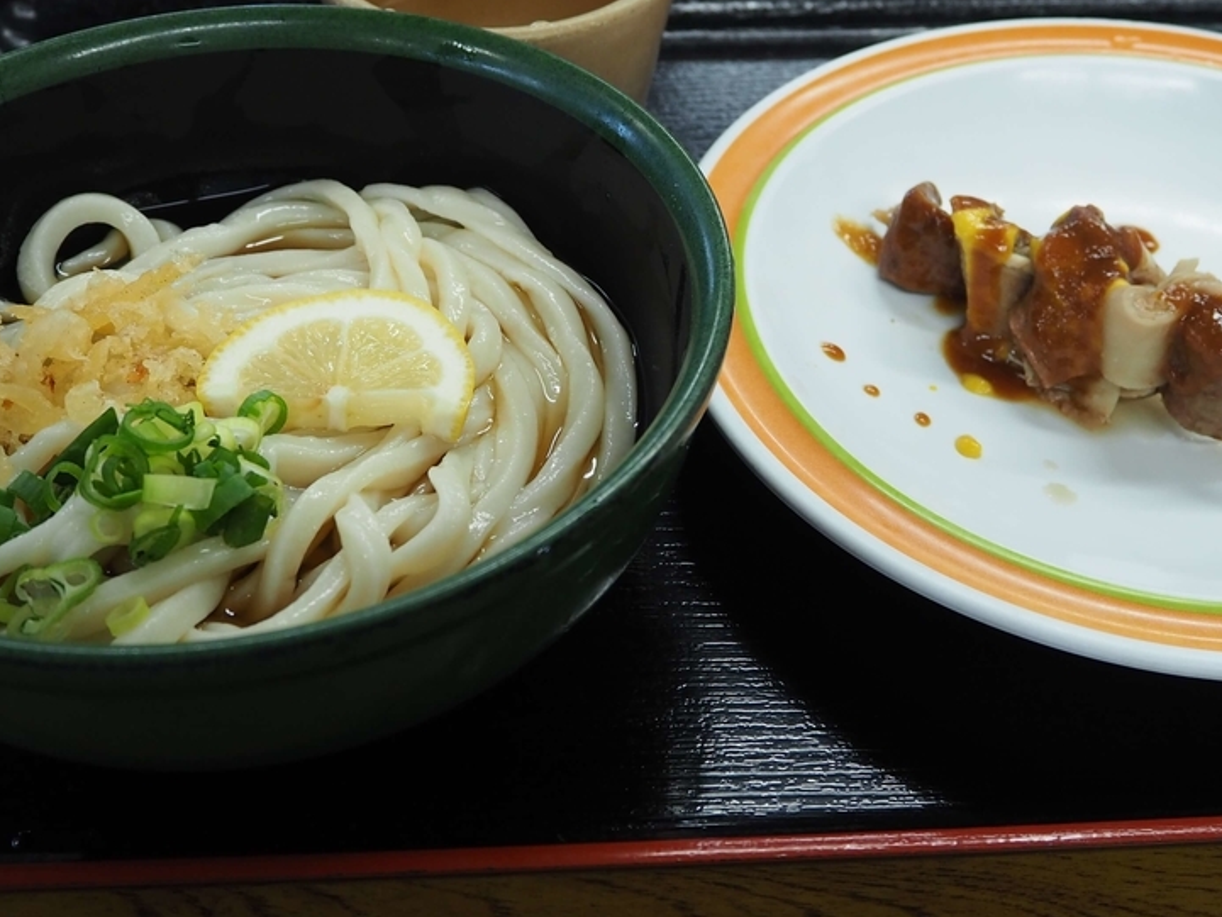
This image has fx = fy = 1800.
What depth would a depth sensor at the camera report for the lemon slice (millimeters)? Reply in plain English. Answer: The distance from the camera to the lemon slice is 316 millimeters.
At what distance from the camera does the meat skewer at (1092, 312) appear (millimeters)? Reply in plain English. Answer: The estimated depth of the meat skewer at (1092, 312) from the camera is 364 millimeters.
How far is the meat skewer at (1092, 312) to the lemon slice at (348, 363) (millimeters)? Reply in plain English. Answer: Going straight from the meat skewer at (1092, 312) to the lemon slice at (348, 363) covers 150 millimeters.
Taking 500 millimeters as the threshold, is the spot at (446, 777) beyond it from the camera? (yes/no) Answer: No
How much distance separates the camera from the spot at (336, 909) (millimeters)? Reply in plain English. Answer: From where the picture was taken, the spot at (336, 909) is about 281 millimeters away.
